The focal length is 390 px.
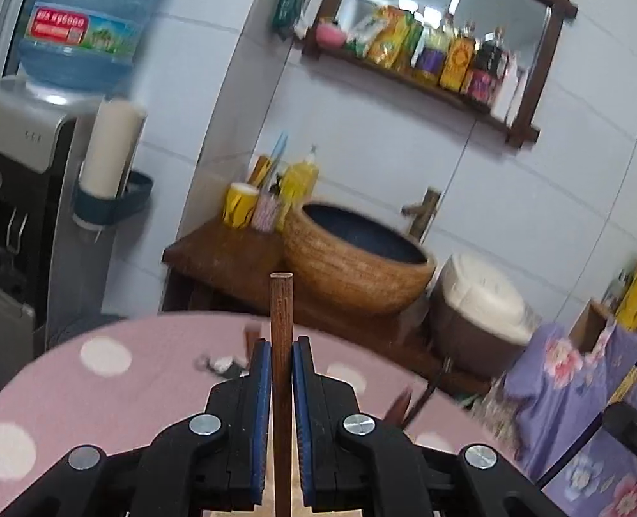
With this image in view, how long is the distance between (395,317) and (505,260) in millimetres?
525

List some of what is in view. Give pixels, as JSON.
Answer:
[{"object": "brown chopstick", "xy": [281, 396]}]

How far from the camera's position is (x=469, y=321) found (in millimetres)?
744

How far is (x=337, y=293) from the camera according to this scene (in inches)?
32.80

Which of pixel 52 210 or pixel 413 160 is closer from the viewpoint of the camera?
pixel 52 210

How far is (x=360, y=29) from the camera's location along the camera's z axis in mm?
947

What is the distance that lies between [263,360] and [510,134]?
3.755ft

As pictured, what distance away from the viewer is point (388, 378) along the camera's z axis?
0.680 m

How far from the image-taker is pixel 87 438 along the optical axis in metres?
0.334

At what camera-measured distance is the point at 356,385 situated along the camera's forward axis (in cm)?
62.9

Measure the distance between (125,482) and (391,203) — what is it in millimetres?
1165

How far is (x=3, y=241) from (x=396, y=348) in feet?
2.943

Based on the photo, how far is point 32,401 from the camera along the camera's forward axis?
0.333 m

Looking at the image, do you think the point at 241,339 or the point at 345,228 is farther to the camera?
the point at 345,228

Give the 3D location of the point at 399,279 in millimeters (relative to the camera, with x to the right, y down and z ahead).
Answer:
(171, 44, 812)

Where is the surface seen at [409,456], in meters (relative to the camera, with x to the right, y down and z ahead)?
(0.018, 0.037, 0.066)

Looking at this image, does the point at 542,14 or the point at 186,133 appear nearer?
the point at 186,133

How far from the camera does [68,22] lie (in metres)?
0.494
